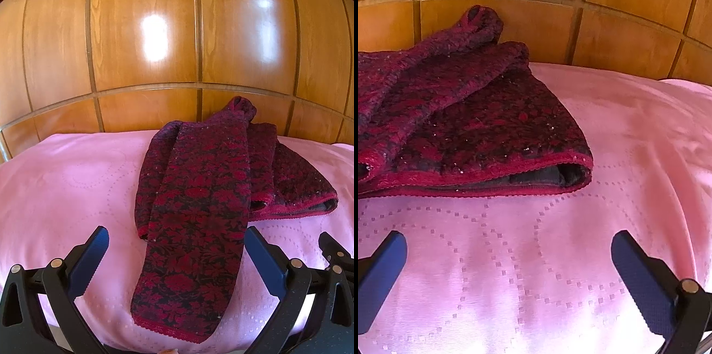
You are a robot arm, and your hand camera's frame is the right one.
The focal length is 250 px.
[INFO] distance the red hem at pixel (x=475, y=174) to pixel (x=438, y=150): 49 millimeters
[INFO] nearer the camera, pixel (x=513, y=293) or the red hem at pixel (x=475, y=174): Pixel (x=513, y=293)
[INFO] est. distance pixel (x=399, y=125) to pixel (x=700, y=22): 1003 millimeters
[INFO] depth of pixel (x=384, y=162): 206 millimeters
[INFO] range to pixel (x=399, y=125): 233 millimeters
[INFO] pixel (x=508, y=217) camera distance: 230 millimeters
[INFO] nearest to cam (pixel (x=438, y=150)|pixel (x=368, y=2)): Pixel (x=438, y=150)
